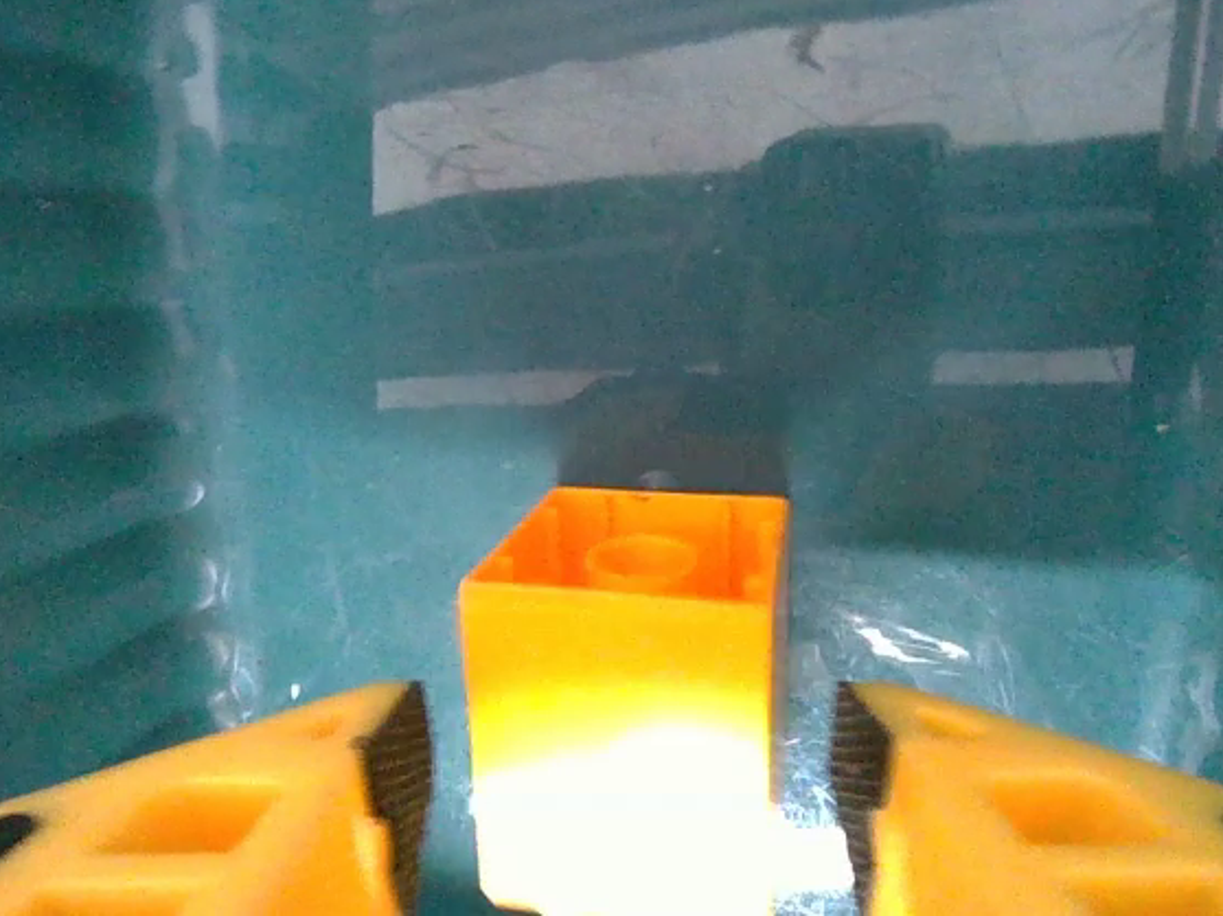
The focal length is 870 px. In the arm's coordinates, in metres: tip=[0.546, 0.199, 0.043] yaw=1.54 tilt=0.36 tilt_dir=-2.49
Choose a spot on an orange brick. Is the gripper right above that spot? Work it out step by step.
Orange brick: pixel (623, 678)
Spot straight below the gripper: (633, 724)
Error right in the image ≈ 0.001 m
Error up in the image ≈ 0.009 m
Image right, in the arm's axes = (cos(yaw), sin(yaw)) = (cos(1.54), sin(1.54)) = (0.031, 1.000)
Image up, in the arm's axes = (-sin(yaw), cos(yaw)) = (-1.000, 0.031)
Move = error right * image right + error up * image up = 0.001 * (0.031, 1.000) + 0.009 * (-1.000, 0.031) = (-0.009, 0.001) m
Goal = tip + move = (0.546, 0.199) + (-0.009, 0.001) = (0.537, 0.200) m
Length of the move = sqrt((-0.009)^2 + 0.001^2) = 0.009 m
Lined up (within 0.02 m)? 0.009 < 0.02, so yes
